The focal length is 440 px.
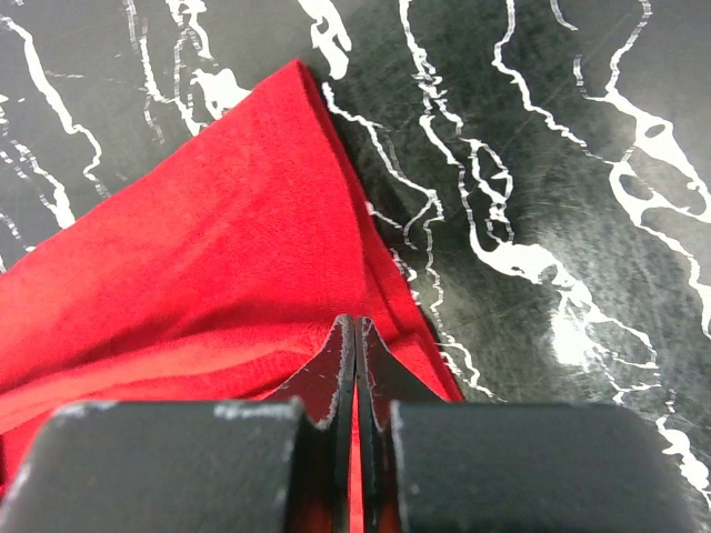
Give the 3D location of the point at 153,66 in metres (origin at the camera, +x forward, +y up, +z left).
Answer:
(0.201, 0.096, 0.096)

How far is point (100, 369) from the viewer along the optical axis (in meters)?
0.238

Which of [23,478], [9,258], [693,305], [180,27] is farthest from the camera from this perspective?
[9,258]

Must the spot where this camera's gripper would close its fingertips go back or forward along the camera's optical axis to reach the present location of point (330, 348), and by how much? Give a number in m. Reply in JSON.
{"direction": "back", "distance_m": 0.036}

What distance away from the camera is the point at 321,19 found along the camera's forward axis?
6.83 inches

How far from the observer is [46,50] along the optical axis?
21.6 centimetres

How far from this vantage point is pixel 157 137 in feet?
0.689

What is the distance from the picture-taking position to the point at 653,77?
0.147m

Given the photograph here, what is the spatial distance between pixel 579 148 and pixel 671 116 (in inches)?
1.18

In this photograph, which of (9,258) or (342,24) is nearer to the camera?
(342,24)

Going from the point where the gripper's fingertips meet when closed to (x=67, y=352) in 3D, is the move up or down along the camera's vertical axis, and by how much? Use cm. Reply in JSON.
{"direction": "down", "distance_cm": 2.7}

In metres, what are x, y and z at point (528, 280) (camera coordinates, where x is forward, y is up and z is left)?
(0.177, -0.004, -0.069)

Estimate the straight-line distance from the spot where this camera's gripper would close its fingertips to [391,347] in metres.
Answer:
0.050

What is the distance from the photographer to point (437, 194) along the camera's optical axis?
0.586 feet

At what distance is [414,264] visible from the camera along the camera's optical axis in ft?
0.621

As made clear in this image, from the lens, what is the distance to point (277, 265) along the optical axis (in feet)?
0.654

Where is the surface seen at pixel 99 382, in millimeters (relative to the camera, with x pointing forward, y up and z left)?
(240, -62, 145)

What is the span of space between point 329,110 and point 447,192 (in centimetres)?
6.0

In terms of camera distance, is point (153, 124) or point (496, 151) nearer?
point (496, 151)

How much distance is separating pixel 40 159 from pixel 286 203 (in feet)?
0.499

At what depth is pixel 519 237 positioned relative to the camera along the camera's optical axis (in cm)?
17.4

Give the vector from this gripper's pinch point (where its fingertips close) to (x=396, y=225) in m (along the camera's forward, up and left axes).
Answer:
(0.038, 0.039, -0.017)

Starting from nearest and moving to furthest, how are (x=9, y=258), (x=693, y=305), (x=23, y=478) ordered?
1. (x=23, y=478)
2. (x=693, y=305)
3. (x=9, y=258)

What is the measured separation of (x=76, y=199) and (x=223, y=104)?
0.353 ft

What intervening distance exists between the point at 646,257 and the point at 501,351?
0.067 meters

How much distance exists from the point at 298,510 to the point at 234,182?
17.5 centimetres

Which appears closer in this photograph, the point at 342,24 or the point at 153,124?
the point at 342,24
